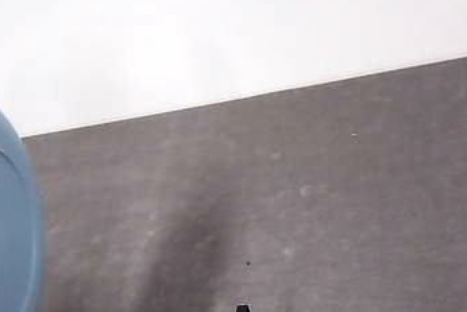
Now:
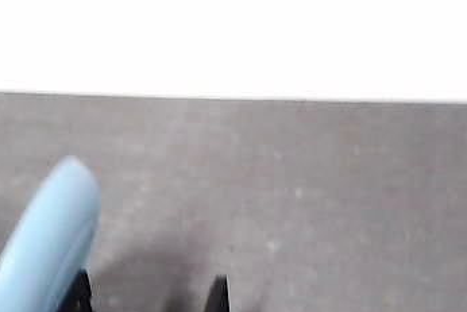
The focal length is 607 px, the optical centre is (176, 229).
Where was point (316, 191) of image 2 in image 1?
[320, 185]
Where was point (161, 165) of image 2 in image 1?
[164, 189]
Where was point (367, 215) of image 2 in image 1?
[376, 201]
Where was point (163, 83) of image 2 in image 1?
[149, 101]
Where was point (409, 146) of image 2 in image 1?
[404, 118]
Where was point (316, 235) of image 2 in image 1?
[329, 233]
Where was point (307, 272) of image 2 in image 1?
[327, 274]
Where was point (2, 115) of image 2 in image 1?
hidden
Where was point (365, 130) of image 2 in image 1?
[357, 110]
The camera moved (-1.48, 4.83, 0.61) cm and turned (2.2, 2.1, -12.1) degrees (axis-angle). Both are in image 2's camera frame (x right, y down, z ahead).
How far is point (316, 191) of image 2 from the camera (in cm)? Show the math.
In image 1: (320, 185)
Lens distortion: small
Corrected for the turn = (320, 185) rotated by (-2.2, -2.1, 12.1) degrees = (300, 237)
Disparity in y = 237 − 191 = 46 px
Pixels from centre = 237 − 229 = 8 px
Depth = (focal length × move down − pixels from centre × move ahead) ÷ disparity = (607 × 4.83 − 8 × 0.61) ÷ 46 = (2931.81 − 4.88) ÷ 46 = 2926.93 ÷ 46 = 63.6 cm
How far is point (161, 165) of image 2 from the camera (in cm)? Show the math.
In image 1: (164, 189)
Lens distortion: small
Corrected for the turn = (164, 189) rotated by (-2.2, -2.1, 12.1) degrees = (148, 208)
Disparity in y = 208 − 165 = 43 px
Pixels from centre = 208 − 229 = -21 px
Depth = (focal length × move down − pixels from centre × move ahead) ÷ disparity = (607 × 4.83 − (-21) × 0.61) ÷ 43 = (2931.81 − (-12.81)) ÷ 43 = 2944.62 ÷ 43 = 68.5 cm
